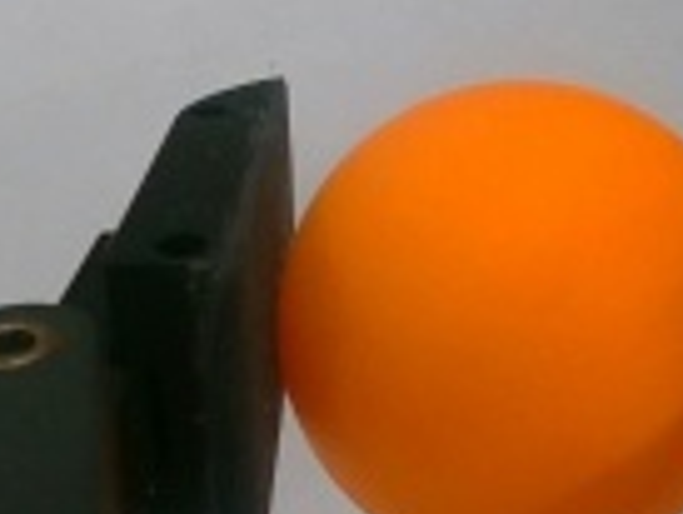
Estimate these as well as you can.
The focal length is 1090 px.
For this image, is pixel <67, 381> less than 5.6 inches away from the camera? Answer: Yes
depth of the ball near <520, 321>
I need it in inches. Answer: About 3.3 inches
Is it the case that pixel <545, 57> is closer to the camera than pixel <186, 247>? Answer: No
